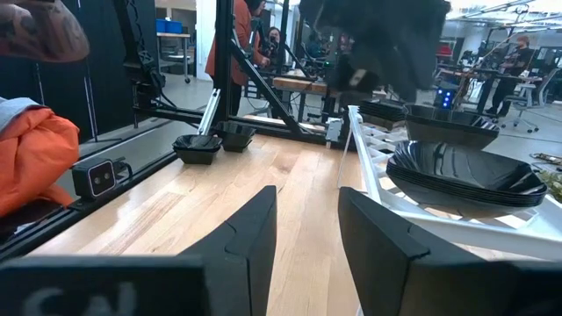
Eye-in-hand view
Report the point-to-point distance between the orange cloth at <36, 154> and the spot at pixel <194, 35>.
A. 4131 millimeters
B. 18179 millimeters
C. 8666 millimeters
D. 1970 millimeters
A
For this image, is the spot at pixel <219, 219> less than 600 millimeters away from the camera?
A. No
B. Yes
B
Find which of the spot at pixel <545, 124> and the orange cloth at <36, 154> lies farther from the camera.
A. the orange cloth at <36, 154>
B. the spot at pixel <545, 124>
B
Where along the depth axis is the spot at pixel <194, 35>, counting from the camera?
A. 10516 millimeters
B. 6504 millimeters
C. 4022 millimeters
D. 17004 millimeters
C
